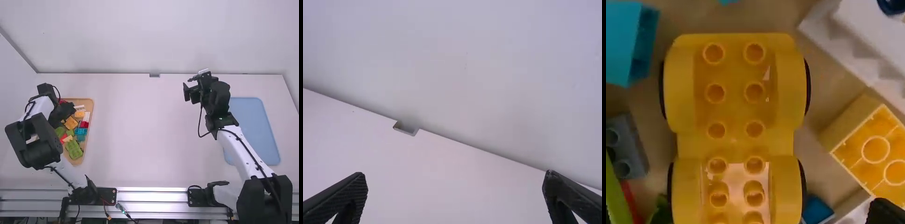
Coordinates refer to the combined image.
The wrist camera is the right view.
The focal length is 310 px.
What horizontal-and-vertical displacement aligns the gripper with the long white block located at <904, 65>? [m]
right: 0.063 m, then up: 0.036 m

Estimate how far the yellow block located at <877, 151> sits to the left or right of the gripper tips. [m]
right: 0.064 m

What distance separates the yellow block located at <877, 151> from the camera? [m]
roughly 0.142 m

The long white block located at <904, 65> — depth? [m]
roughly 0.116 m

